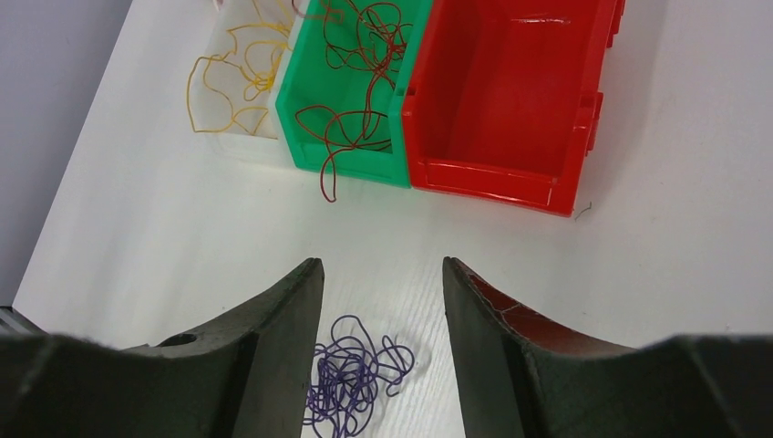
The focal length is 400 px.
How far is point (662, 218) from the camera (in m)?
0.261
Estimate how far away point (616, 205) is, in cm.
27.5
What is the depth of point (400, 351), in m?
0.319
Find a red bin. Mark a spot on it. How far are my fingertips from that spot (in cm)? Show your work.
Where the fingertips would meet: pixel (380, 264), depth ≈ 15.0 cm
Red bin: pixel (503, 105), depth ≈ 32.6 cm
Forward = object depth - fingertip depth = 32.6 - 15.0 = 17.6 cm
Right of the fingertips ≈ 10.0 cm
Down from the fingertips ≈ -11.2 cm
Total distance = sqrt(forward^2 + right^2 + down^2) = sqrt(17.6^2 + 10.0^2 + (-11.2)^2) = 23.1 cm
